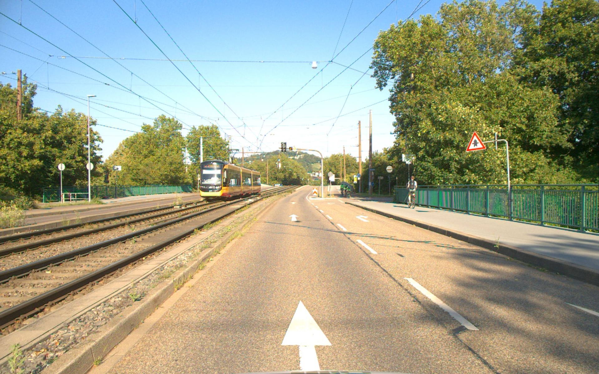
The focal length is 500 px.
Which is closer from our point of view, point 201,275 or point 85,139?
point 201,275

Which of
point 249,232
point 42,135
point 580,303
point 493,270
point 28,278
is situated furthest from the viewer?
point 42,135

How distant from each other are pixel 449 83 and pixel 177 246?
108 feet

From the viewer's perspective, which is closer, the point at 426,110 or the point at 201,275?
the point at 201,275

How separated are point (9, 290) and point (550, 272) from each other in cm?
906

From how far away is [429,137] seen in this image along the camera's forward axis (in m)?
32.8

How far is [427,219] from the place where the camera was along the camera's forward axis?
20.1 meters

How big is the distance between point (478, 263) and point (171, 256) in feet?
19.9

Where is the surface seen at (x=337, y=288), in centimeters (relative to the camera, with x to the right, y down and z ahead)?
(50, 149, 753)

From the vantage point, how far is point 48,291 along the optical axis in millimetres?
7465

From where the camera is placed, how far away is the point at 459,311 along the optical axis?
6219 millimetres

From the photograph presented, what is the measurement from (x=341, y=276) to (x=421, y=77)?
36.3 metres

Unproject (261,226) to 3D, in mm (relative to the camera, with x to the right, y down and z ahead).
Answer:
(-1630, 1517, 19011)

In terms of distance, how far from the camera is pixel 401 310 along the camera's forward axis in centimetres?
629

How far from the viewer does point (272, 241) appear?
13.8 m

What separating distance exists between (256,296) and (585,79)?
45023 millimetres

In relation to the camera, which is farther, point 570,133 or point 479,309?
point 570,133

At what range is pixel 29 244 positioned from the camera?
13699mm

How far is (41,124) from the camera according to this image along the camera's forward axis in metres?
45.1

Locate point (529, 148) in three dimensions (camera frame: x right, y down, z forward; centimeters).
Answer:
(2065, -312, 4620)

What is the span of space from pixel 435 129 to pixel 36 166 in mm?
32170

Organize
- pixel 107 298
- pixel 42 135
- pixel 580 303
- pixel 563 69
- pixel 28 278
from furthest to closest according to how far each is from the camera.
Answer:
pixel 42 135
pixel 563 69
pixel 28 278
pixel 580 303
pixel 107 298

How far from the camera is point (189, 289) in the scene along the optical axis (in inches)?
291
